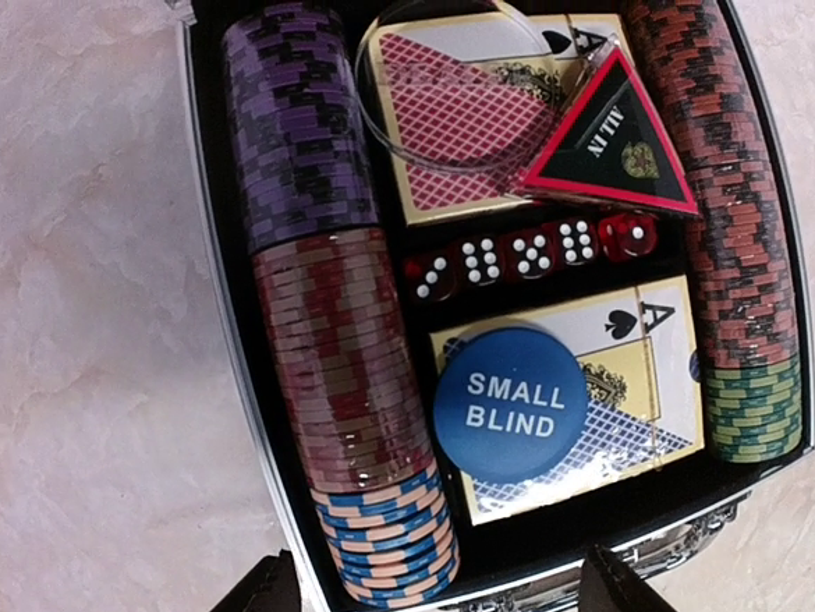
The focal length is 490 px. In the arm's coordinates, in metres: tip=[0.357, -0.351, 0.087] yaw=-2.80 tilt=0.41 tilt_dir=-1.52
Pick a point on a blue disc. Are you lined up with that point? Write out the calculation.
Blue disc: at (511, 393)
Spot straight below the gripper: (420, 511)
Gap right in the image ≈ 0.029 m
Gap up in the image ≈ 0.030 m
Image right, in the arm's axes = (cos(yaw), sin(yaw)) = (cos(-2.80), sin(-2.80)) = (-0.942, -0.335)
Image up, in the arm's axes = (-sin(yaw), cos(yaw)) = (0.335, -0.942)
Move = gap right × image right + gap up × image up = 0.029 × (-0.942, -0.335) + 0.030 × (0.335, -0.942) = (-0.017, -0.038) m
New position = tip + move = (0.357, -0.351) + (-0.017, -0.038) = (0.340, -0.389) m
Length of the move = √((-0.017)² + (-0.038)²) = 0.042 m
Lined up (within 0.02 m)? 0.042 ≥ 0.02, so no
